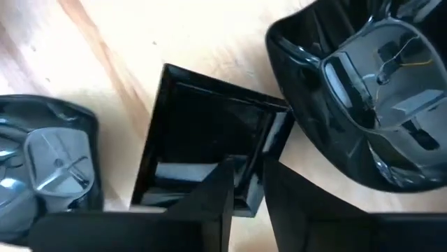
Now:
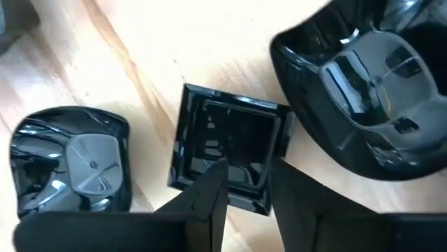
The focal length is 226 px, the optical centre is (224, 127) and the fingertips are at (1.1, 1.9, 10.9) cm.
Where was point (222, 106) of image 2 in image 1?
[209, 95]
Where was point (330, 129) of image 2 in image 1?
[330, 130]
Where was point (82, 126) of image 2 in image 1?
[41, 119]
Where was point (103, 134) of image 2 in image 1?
[68, 128]
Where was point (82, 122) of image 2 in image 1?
[40, 114]
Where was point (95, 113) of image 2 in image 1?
[55, 103]
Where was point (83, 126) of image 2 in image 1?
[42, 119]
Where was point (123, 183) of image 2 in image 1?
[95, 183]
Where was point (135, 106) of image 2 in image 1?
[106, 95]
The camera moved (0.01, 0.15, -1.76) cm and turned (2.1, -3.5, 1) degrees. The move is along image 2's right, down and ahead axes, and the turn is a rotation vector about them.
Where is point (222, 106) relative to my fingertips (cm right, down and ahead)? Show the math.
Match in image 1: (209, 95)
Lens distortion: small
Corrected for the turn = (209, 95) rotated by (-2.1, 3.5, -1) degrees = (222, 104)
Disparity in y = 104 - 106 = -2 px, too small to triangulate
Depth by eye: about 12.0 cm
Right of the camera = (x - centre x) * depth / focal length = (222 - 224) * 12.0 / 226 = -0.1 cm
Down from the camera = (y - centre y) * depth / focal length = (106 - 127) * 12.0 / 226 = -1.1 cm
Offset = (right, down, depth) - fingertips = (-0.1, -1.1, 12.0) - (1.1, 1.9, 10.9) = (-1.2, -3.0, 1.1) cm
Would the fingertips close on that exact spot? no
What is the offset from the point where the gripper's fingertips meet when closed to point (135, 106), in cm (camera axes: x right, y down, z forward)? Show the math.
Match in image 1: (106, 95)
Lens distortion: small, but the shift is too small to rely on once the turn is undone
Depth by eye: about 14.4 cm
Right of the camera = (x - centre x) * depth / focal length = (135 - 224) * 14.4 / 226 = -5.7 cm
Down from the camera = (y - centre y) * depth / focal length = (106 - 127) * 14.4 / 226 = -1.3 cm
Offset = (right, down, depth) - fingertips = (-5.7, -1.3, 14.4) - (1.1, 1.9, 10.9) = (-6.8, -3.2, 3.5) cm
Would the fingertips close on that exact spot? no
